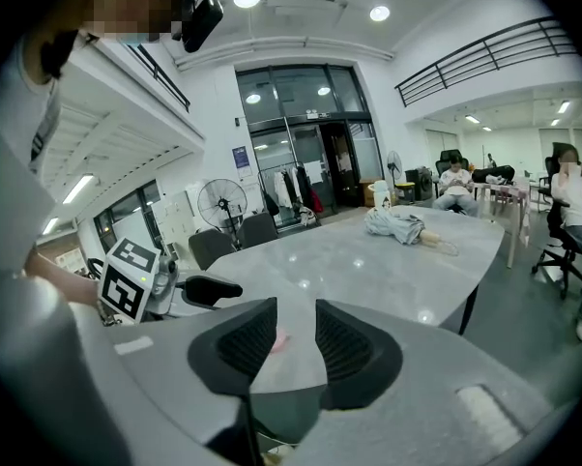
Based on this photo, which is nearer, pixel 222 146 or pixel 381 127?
pixel 222 146

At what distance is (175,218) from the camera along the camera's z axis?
2.46m

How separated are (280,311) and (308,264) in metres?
0.20

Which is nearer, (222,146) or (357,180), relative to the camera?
(222,146)

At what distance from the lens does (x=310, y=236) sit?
2.276 ft

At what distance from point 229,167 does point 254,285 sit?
3.02 m

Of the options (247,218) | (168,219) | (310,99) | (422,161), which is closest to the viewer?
(247,218)

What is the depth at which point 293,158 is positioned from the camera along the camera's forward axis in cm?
314.6

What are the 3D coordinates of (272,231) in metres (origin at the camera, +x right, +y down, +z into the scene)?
(-0.209, -0.016, 1.603)

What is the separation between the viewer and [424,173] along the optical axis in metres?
2.73

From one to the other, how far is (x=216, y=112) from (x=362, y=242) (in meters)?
3.76

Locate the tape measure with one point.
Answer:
[278,342]

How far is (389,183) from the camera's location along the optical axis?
3412mm

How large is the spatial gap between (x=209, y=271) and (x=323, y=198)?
335.6 centimetres

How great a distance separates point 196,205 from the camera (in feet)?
8.45

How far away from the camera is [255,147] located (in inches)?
116.87

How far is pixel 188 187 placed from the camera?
250.7 centimetres

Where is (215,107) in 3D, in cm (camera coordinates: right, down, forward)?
(-168.4, -271.4, 236.0)
